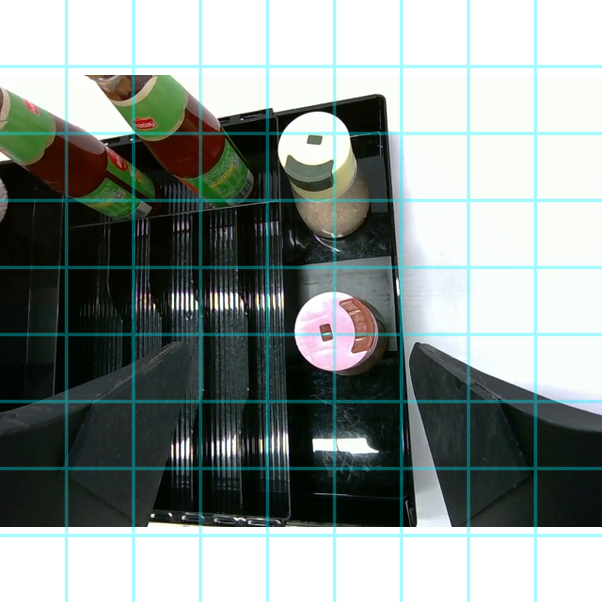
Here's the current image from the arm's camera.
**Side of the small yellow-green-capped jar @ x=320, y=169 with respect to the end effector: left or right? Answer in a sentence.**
Measured against the claw, the small yellow-green-capped jar @ x=320, y=169 lies right.

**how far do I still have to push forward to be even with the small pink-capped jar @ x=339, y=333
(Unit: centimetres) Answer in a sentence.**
Measured along the approach axis, the fingertips are short of the small pink-capped jar @ x=339, y=333 by 4.4 cm.

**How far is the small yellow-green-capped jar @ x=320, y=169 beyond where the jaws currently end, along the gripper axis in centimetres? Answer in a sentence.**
The approach-axis offset between the TCP and the small yellow-green-capped jar @ x=320, y=169 is 13.0 cm.

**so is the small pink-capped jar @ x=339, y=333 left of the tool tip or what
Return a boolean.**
False

